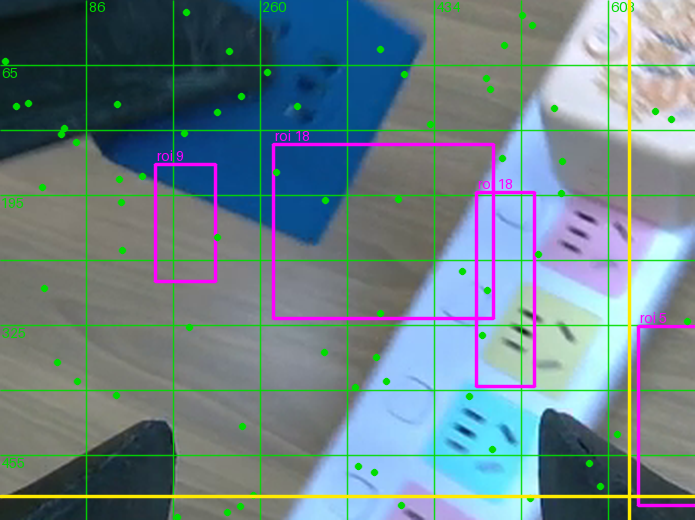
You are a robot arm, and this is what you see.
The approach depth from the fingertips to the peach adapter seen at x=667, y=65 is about 0.130 meters.
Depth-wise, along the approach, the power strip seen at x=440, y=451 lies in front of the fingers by 0.071 meters.
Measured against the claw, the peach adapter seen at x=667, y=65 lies right.
